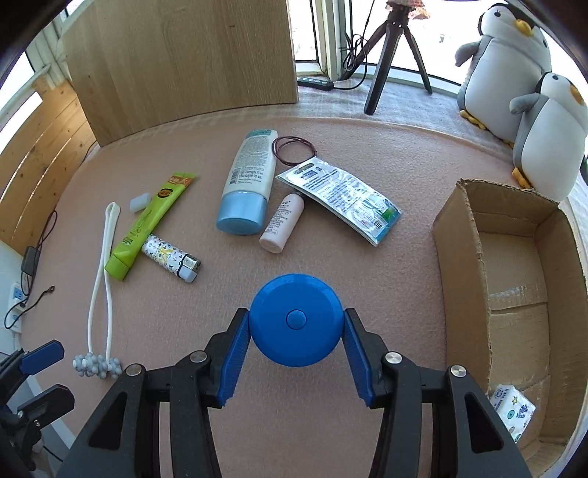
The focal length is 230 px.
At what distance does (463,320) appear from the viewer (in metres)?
0.12

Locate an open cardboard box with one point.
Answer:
(515, 279)

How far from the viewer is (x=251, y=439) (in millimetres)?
130

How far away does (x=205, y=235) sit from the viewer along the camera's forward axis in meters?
0.21

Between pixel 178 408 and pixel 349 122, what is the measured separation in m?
0.32

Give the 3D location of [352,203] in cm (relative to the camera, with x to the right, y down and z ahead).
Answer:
(4.9, -4.5, 18.7)

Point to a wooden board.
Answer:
(184, 63)

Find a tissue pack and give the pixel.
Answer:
(513, 408)

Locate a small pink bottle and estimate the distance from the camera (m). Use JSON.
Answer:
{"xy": [283, 223], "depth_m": 0.181}

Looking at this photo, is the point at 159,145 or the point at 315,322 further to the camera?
the point at 159,145

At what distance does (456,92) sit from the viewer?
280 mm

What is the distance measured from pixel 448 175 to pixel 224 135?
0.981ft

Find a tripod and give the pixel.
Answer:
(390, 48)

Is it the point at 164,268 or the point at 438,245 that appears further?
the point at 164,268

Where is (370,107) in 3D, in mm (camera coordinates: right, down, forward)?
(107, -211, 262)

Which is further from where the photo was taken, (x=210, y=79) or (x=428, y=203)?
(x=210, y=79)

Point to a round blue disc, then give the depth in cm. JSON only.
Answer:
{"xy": [296, 318], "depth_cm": 10.4}

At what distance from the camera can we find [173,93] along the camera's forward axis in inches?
11.47

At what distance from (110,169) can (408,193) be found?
0.52 metres

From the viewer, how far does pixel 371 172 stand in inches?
8.58

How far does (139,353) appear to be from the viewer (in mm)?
168

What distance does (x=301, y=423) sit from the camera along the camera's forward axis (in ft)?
0.44

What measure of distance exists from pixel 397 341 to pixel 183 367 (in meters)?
0.15
